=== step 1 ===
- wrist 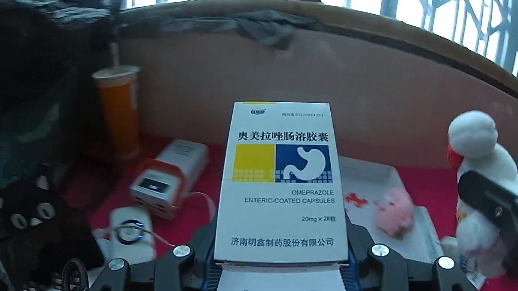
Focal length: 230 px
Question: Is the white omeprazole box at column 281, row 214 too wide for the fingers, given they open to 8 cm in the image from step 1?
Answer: Nope

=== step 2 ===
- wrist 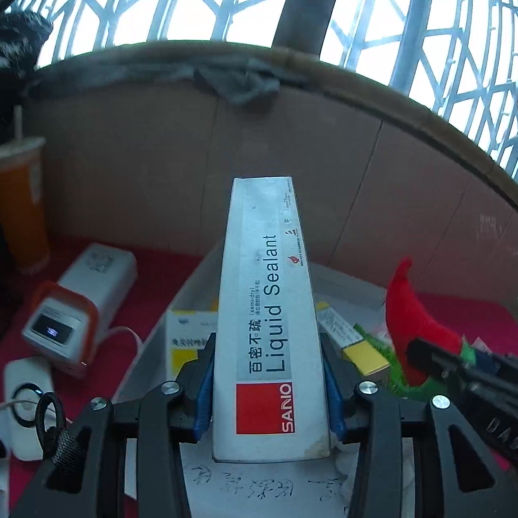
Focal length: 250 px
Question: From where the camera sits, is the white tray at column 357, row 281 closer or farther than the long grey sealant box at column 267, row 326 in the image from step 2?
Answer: Farther

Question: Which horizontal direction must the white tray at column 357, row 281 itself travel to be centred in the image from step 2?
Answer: Left

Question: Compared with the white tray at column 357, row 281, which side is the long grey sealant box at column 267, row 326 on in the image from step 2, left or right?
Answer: Left

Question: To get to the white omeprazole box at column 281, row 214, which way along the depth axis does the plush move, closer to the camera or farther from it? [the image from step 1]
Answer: Closer

